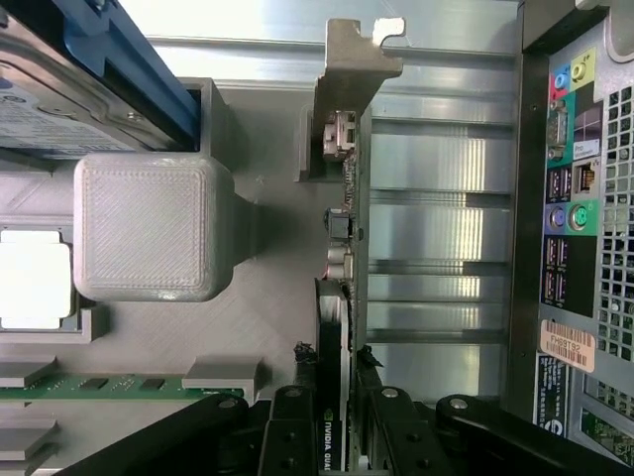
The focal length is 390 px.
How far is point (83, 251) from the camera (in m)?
0.073
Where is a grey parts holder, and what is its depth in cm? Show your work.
Position in the image: (159, 215)
Edges: (162, 153), (162, 300)
Size in the image = 300 − 153 = 147 px
Actual size ≈ 2.8 cm
Distance = focal length × actual size ÷ size in the image = 390 × 2.8 ÷ 147 = 7.4 cm
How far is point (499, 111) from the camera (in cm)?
22.3
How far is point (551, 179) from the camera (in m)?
0.204
